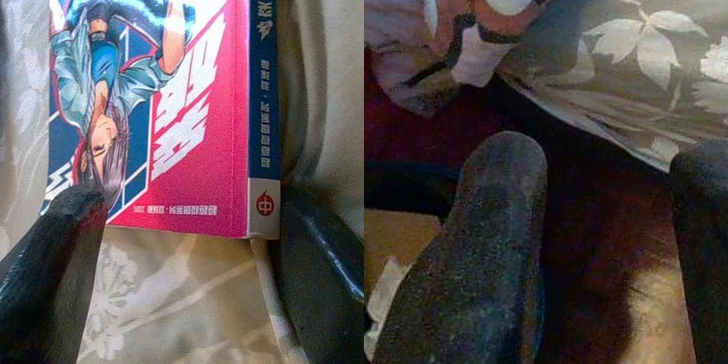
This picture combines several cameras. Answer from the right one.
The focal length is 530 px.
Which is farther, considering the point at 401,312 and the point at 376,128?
the point at 376,128

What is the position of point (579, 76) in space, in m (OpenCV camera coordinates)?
(0.027, -0.088, 0.424)

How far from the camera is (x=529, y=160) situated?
9.2cm

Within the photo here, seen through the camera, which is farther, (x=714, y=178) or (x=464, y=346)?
(x=714, y=178)

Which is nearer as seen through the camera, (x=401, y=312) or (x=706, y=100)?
(x=401, y=312)

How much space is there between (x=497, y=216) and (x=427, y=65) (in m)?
0.503

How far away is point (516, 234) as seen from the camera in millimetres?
71

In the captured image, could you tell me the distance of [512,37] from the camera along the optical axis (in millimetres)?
358

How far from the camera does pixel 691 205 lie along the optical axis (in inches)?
3.53

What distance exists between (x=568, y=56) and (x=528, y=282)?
0.357 meters

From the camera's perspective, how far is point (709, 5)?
33.0 centimetres

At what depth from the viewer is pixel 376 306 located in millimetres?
648

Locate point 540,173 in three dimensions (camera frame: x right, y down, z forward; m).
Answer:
(-0.001, -0.002, 0.093)

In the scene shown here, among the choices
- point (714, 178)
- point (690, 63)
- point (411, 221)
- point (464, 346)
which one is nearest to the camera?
point (464, 346)

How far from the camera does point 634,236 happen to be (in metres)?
0.752

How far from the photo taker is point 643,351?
704mm

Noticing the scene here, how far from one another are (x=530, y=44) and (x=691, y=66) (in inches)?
5.39

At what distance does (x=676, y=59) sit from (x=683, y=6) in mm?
36

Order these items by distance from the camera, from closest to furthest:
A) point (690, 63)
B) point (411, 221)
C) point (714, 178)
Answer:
point (714, 178), point (690, 63), point (411, 221)

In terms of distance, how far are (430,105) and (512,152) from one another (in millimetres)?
583

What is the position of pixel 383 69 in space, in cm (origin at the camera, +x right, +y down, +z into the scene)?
(-17.5, -12.2, 55.7)

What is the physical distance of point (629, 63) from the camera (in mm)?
376

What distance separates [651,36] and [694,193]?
0.294 metres
